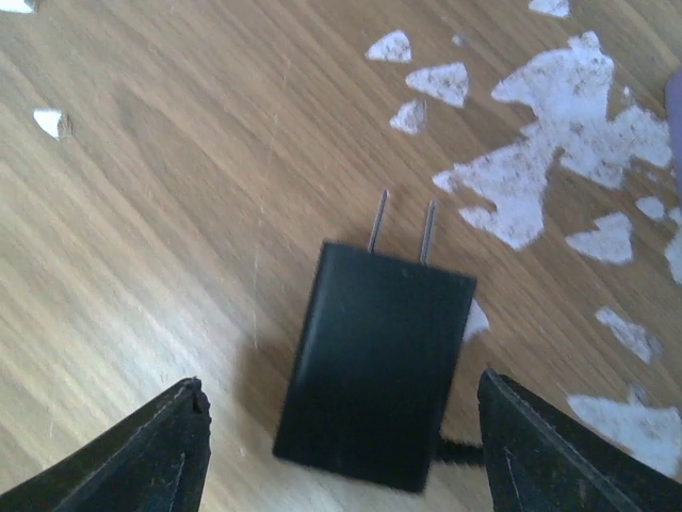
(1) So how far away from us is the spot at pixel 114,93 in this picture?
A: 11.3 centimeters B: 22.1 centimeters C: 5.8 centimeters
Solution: A
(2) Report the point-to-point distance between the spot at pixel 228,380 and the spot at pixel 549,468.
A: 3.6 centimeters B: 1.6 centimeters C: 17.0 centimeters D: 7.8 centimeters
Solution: D
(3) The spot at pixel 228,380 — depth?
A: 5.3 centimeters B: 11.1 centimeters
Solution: B
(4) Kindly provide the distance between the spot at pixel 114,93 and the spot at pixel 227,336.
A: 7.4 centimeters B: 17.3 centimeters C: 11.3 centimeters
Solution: A
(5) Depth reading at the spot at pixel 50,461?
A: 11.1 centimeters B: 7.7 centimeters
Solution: A
